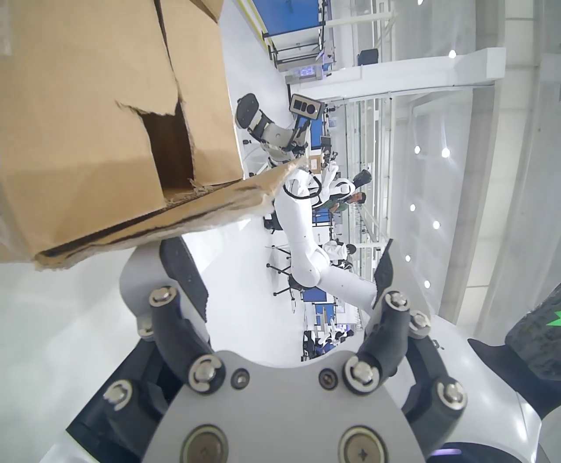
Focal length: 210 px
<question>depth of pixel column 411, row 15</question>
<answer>About 17.3 ft.</answer>
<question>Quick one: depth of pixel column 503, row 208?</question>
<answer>The camera is 17.8 ft from pixel column 503, row 208.</answer>
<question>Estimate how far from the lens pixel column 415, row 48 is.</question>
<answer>18.3 ft from the camera.</answer>
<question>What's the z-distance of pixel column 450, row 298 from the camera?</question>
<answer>That's 21.9 ft.</answer>
